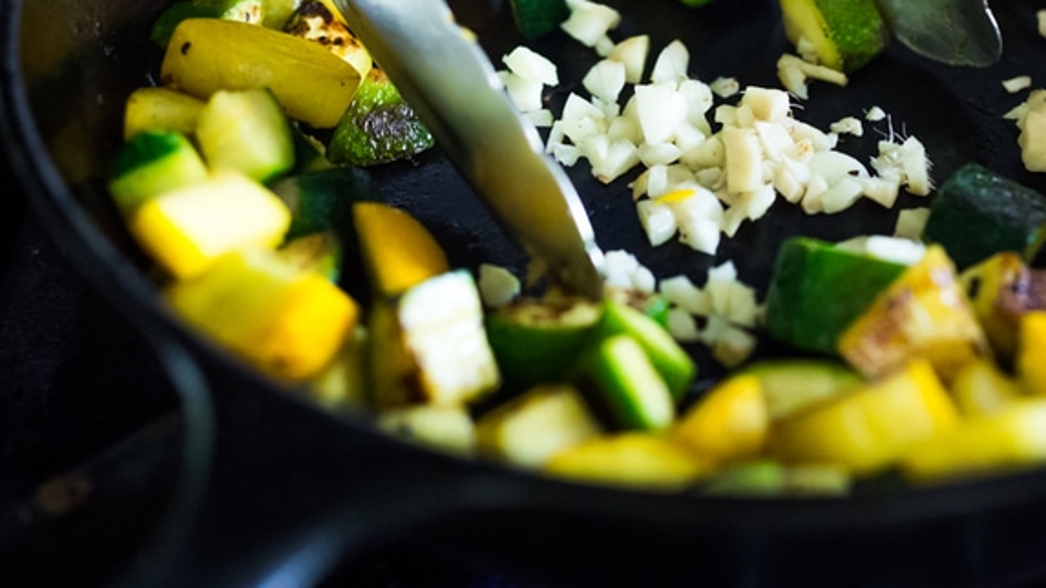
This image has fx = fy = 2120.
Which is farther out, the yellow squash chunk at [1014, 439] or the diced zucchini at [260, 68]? diced zucchini
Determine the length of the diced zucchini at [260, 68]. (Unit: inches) 1.6
